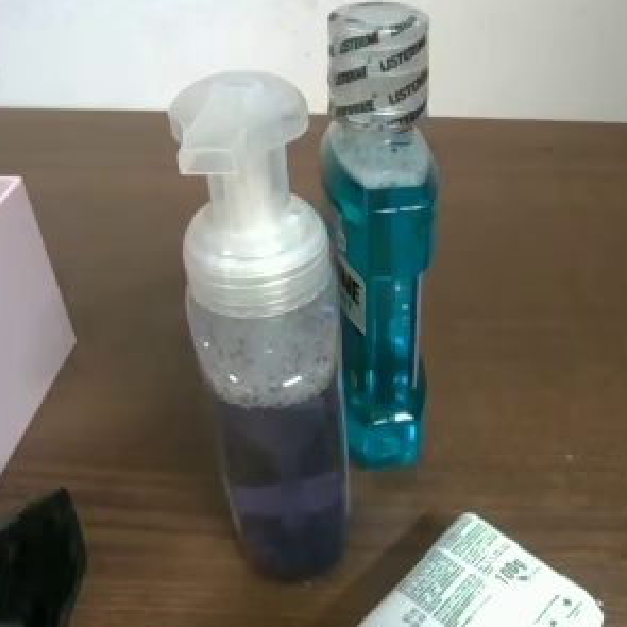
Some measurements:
will need to grip the foam pump bottle at column 258, row 264, how wide is it
Give it in m. Digits only.
0.040
which one is more distant the foam pump bottle at column 258, row 264 or the teal mouthwash bottle at column 377, row 151
teal mouthwash bottle
From the teal mouthwash bottle at column 377, row 151, how far is the foam pump bottle at column 258, row 264? Give it in m. Digits only.
0.057
